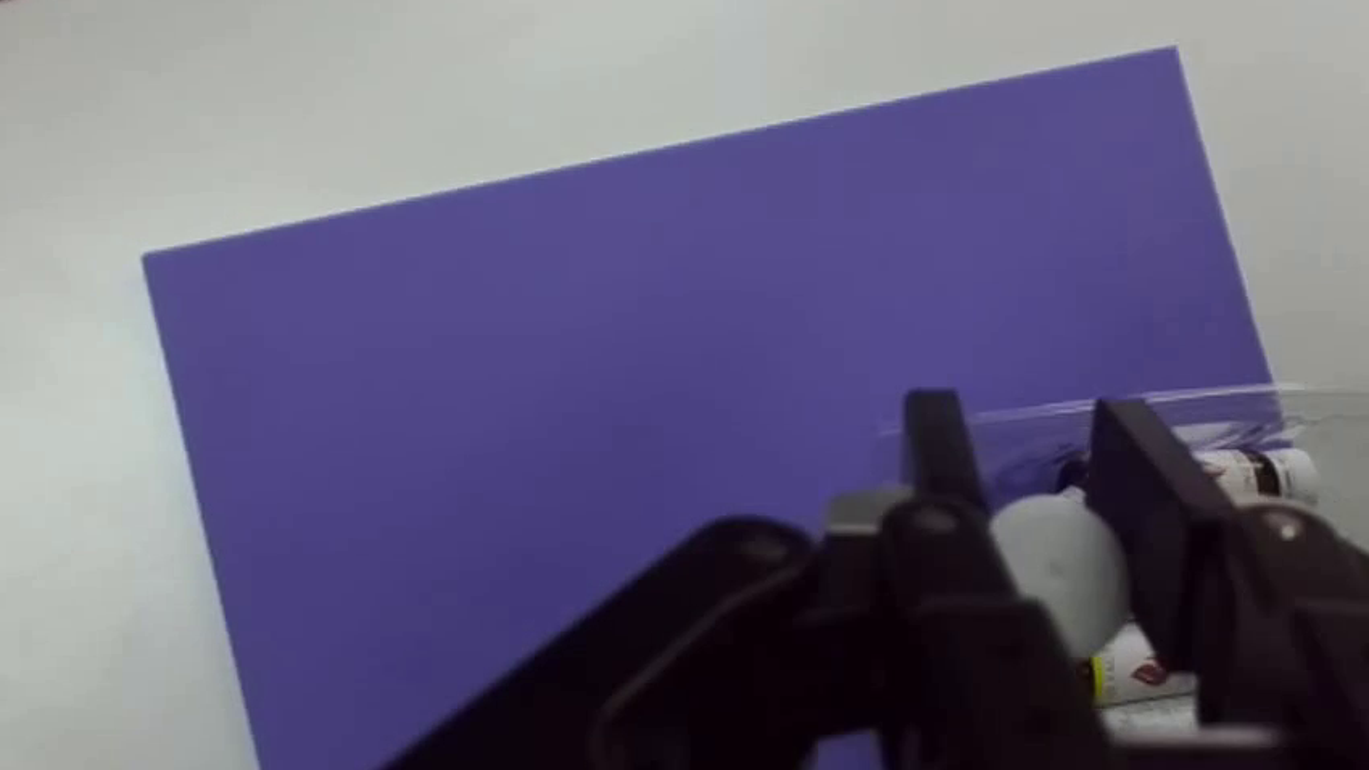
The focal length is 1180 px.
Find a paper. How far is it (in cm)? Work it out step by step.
Location: (595, 368)
Edges: (212, 553), (1248, 310)
Size in the image = √((1248 − 212)² + (553 − 310)²) = 1064 px
Physical size ≈ 32.9 cm
Depth = focal length × physical size ÷ size in the image = 1180 × 32.9 ÷ 1064 = 36.5 cm
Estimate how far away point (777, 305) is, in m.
0.366
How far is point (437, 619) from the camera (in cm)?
33.9
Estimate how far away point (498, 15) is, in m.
0.355
